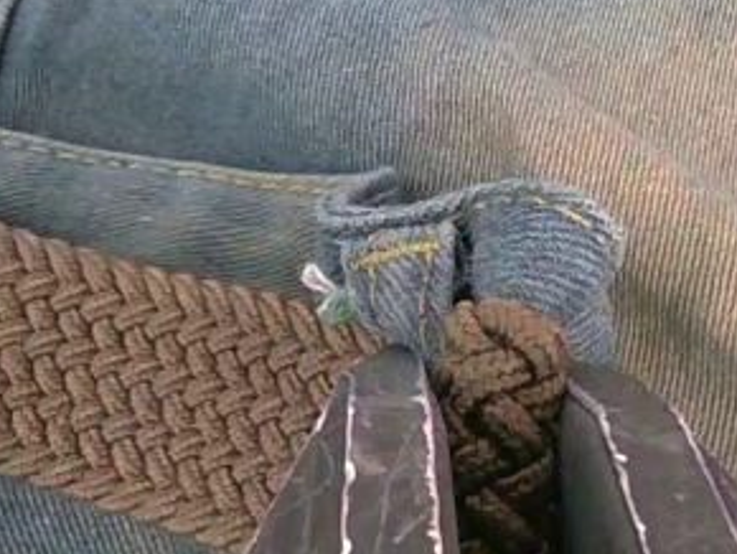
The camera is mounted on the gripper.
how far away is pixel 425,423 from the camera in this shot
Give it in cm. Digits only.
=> 7.7
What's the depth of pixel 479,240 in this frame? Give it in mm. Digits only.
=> 103
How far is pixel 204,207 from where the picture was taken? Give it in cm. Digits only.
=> 13.4
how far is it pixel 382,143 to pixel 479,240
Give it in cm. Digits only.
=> 4.1
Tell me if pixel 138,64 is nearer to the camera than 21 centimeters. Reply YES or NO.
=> YES
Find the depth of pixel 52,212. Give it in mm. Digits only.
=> 137
